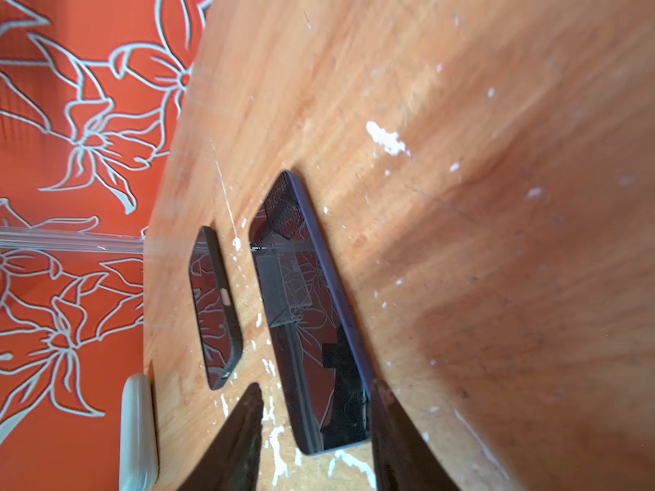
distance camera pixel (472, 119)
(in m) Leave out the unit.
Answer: 0.099
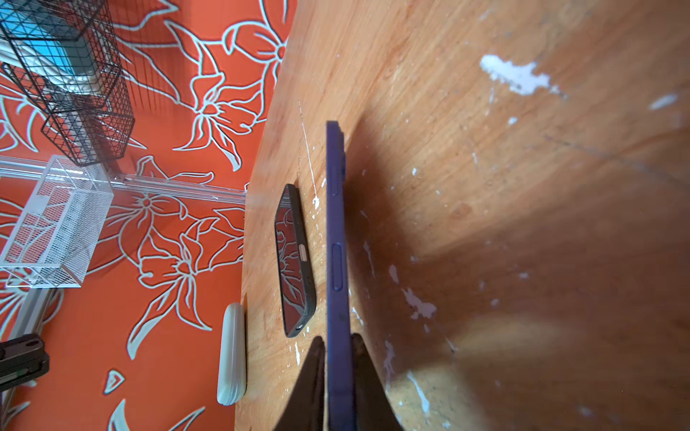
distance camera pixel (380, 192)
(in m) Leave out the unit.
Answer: 0.142
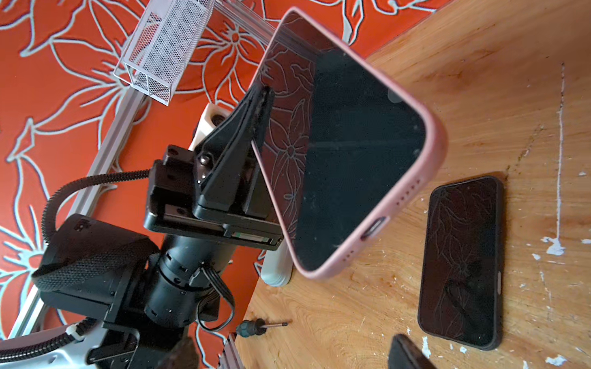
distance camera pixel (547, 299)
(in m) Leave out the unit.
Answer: 0.204
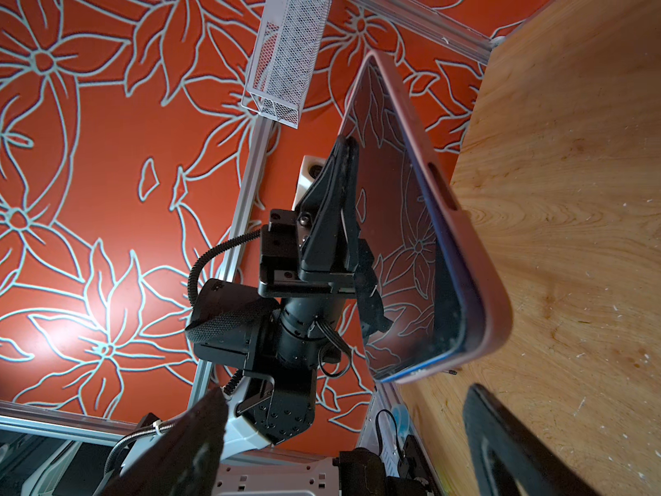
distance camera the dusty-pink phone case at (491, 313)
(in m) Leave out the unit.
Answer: 0.077
